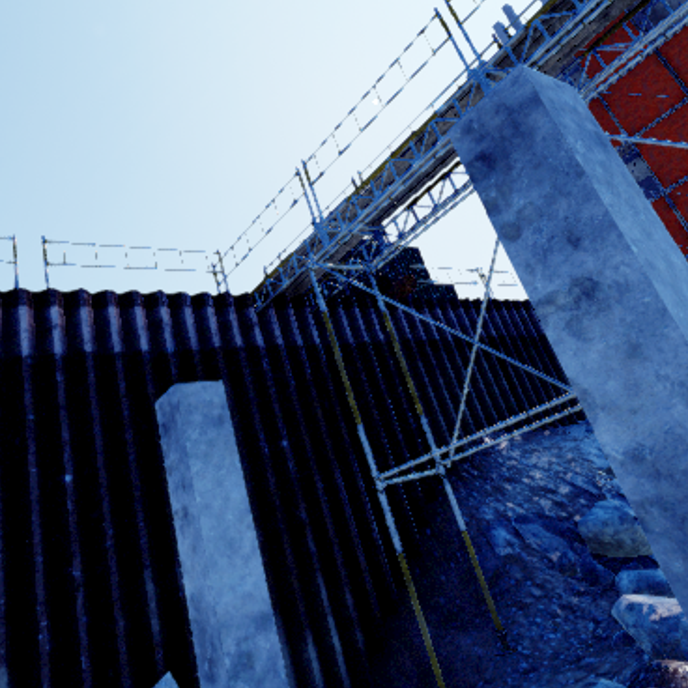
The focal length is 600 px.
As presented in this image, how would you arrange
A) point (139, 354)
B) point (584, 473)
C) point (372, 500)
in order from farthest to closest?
1. point (584, 473)
2. point (372, 500)
3. point (139, 354)

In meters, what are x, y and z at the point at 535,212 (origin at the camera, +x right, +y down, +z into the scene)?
(1.05, -0.75, 3.31)

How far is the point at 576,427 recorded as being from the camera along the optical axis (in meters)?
17.7

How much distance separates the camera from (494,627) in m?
10.8

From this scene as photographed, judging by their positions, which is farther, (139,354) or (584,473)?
(584,473)

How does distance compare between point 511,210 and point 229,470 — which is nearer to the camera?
point 511,210

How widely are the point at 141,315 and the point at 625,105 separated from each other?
36898mm

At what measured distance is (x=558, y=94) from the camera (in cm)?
344

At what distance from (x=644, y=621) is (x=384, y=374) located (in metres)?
7.73

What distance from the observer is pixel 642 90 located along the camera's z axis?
36.3 m

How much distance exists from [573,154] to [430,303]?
1355cm

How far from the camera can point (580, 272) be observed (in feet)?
10.3

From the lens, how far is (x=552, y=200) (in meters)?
3.23

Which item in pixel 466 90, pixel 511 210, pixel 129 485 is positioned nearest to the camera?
pixel 511 210

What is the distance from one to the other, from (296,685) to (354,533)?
2.62 metres

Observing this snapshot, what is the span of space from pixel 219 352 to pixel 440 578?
598 cm

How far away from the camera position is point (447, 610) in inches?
466

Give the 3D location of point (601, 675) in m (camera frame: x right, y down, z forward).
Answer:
(3.15, 3.99, 8.46)

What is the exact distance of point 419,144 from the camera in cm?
943

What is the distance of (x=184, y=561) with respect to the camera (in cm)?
668

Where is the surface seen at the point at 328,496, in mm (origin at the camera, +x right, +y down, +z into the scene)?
(-350, 2799, 12154)

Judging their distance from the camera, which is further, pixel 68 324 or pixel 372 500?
pixel 372 500

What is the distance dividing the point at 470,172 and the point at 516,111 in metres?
0.45
